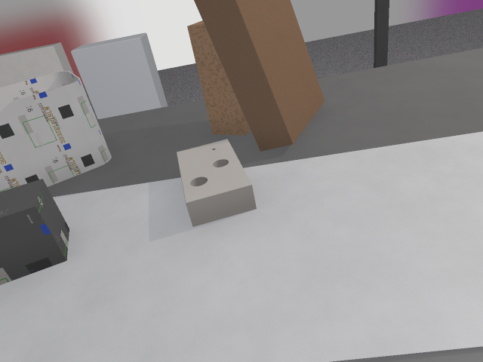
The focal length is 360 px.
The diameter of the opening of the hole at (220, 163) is 1.8 cm.
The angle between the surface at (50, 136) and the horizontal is 90°.
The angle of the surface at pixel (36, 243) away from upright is 0°.
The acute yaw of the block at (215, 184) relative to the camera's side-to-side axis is 77°.
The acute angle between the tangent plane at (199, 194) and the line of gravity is 89°.
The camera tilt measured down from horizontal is 30°.
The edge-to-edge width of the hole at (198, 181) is 1.8 cm.
